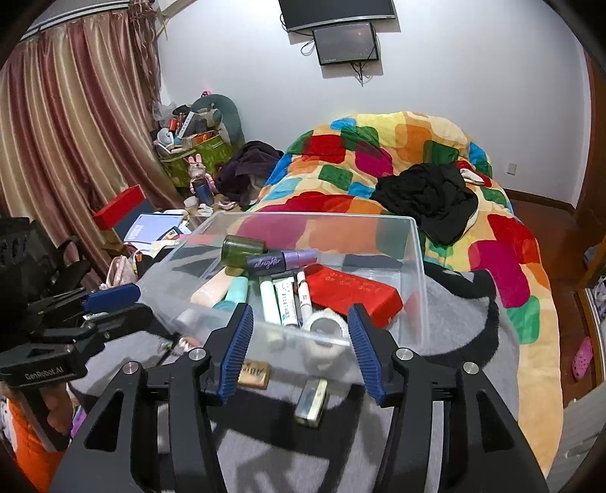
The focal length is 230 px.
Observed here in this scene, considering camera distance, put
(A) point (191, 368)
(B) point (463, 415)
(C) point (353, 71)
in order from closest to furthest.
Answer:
(B) point (463, 415), (A) point (191, 368), (C) point (353, 71)

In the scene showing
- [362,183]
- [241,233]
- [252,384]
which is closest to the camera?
[252,384]

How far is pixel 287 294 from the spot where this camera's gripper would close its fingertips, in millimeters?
126

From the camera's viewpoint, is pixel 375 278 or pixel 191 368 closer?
pixel 191 368

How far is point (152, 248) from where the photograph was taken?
0.759 meters

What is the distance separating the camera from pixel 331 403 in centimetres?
16.0

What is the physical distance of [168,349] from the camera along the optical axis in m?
0.222

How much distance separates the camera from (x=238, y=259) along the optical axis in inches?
11.23

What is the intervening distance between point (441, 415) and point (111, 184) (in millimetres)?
2074

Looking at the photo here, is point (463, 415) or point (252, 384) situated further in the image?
point (252, 384)

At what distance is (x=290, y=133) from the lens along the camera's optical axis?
1.677m

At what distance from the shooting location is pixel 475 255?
15.58 inches

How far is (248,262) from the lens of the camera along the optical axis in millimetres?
258

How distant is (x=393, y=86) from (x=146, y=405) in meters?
1.765

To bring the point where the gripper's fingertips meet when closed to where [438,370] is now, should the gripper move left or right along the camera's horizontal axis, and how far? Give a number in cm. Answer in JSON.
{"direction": "right", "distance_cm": 5.2}

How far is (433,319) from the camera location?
204mm

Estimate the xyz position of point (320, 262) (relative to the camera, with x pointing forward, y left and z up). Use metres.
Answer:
(0.305, -0.029, -0.014)

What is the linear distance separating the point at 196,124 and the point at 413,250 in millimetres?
1957

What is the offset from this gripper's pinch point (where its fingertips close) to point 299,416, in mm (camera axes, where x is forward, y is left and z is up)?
(6, 0, -79)

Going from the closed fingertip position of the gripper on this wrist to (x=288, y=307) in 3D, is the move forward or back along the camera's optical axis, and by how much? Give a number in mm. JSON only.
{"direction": "forward", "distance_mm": 107}

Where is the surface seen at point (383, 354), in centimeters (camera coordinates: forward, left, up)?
(7.7, -3.2, -3.8)

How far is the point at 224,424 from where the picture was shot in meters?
0.151

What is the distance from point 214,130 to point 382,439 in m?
2.021

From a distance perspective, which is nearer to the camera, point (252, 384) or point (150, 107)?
point (252, 384)

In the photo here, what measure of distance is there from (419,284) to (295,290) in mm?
145

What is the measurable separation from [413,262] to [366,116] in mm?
805

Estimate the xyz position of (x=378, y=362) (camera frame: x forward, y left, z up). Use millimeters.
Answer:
(74, -29, -39)
